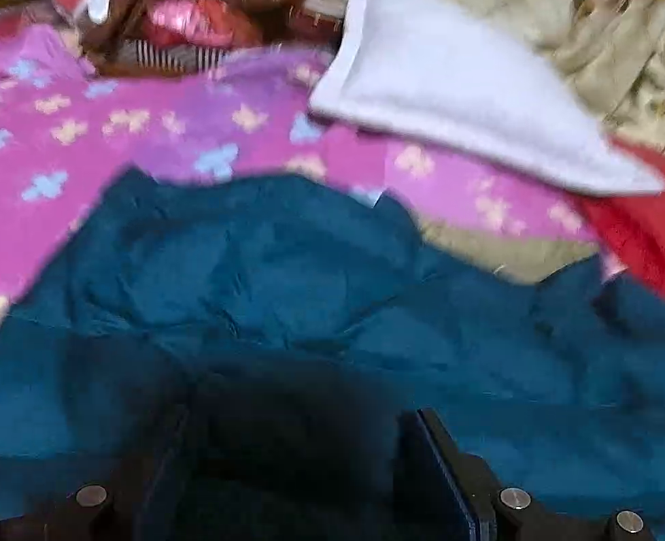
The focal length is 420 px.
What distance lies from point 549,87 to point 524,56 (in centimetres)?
6.3

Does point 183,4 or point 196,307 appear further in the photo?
point 183,4

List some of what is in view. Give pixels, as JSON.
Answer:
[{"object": "large teal jacket", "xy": [307, 279]}]

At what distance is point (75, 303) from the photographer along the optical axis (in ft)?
0.642

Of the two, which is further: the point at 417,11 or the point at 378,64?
the point at 417,11

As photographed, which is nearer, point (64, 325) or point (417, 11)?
point (64, 325)

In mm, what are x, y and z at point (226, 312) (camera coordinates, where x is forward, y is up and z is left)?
(206, -21, 54)

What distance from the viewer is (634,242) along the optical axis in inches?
15.34

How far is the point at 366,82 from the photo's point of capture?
0.397 m

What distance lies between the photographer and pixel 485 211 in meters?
0.371

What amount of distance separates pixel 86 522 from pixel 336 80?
0.420 m

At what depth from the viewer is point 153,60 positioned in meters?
0.508

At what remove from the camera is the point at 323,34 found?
55.0 centimetres

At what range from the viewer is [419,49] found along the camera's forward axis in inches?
16.93

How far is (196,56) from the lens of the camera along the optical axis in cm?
50.5

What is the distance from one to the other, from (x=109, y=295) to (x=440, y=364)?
176 mm

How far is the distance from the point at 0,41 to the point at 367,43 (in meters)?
0.520

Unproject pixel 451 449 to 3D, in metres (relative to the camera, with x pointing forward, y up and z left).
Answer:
(0.091, -0.042, -0.029)
